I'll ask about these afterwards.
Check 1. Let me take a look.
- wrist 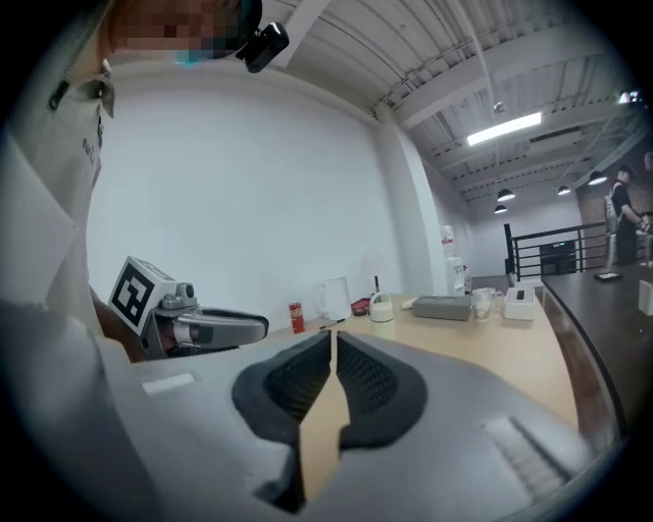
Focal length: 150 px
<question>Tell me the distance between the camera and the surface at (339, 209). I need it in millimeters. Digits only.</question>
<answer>1021</answer>
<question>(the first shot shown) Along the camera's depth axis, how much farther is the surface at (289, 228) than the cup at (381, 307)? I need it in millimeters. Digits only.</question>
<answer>467</answer>
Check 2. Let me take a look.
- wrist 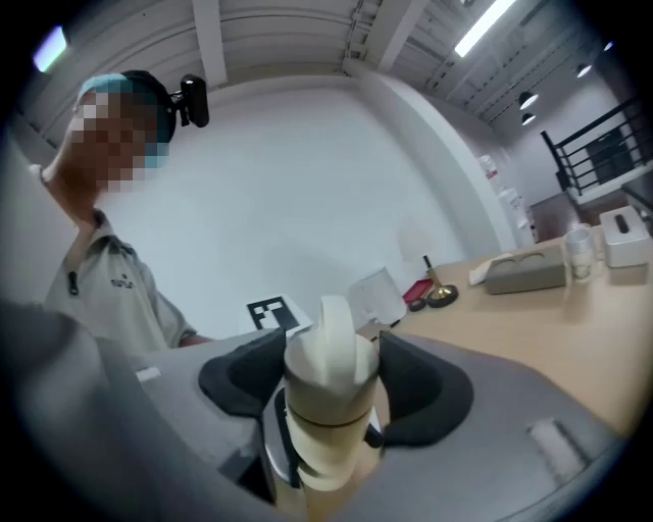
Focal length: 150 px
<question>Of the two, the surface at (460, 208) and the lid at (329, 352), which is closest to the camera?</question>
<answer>lid at (329, 352)</answer>
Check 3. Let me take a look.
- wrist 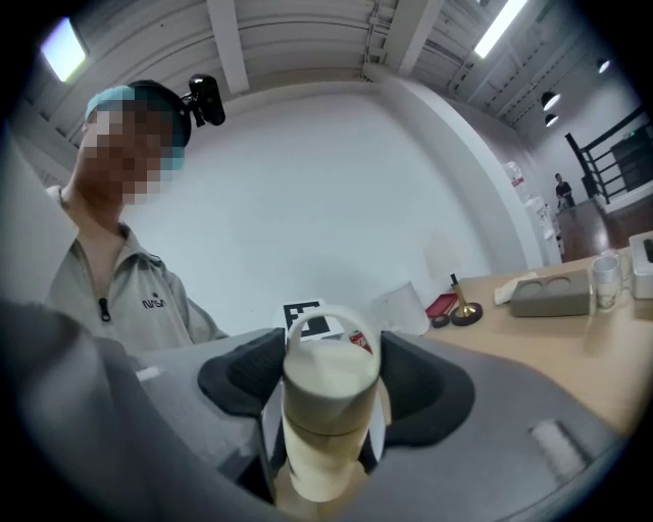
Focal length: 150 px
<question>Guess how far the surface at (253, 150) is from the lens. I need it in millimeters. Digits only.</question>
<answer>757</answer>
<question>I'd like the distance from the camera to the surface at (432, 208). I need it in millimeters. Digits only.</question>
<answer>828</answer>
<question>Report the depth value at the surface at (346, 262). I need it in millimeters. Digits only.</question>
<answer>693</answer>
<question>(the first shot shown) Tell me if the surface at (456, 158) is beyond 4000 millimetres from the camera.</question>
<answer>No.</answer>
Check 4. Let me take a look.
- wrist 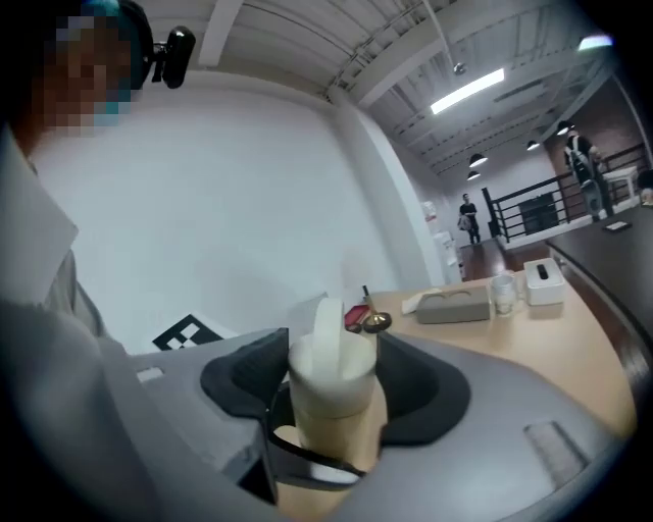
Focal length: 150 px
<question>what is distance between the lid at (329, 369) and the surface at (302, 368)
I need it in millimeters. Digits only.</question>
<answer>18</answer>
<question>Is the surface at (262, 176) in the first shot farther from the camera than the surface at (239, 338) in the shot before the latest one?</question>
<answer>Yes.</answer>
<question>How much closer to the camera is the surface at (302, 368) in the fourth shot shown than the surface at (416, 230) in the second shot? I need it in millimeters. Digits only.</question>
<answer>387</answer>
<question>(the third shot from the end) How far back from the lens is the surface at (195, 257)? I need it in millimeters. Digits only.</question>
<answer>549</answer>
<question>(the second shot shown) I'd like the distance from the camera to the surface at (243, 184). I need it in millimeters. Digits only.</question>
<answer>663</answer>
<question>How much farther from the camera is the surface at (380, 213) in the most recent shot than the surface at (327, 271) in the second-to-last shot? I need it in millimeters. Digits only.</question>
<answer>629</answer>
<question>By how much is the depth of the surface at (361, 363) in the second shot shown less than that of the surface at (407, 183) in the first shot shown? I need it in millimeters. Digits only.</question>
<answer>1258</answer>
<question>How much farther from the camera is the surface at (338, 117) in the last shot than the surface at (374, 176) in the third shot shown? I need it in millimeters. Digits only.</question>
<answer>462</answer>
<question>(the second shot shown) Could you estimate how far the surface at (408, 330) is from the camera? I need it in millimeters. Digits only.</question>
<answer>460</answer>
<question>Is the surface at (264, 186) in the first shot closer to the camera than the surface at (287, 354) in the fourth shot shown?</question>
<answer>No.</answer>
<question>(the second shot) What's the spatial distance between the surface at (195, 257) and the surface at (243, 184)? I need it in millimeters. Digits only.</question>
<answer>415</answer>
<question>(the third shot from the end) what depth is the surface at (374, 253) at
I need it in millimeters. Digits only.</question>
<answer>761</answer>
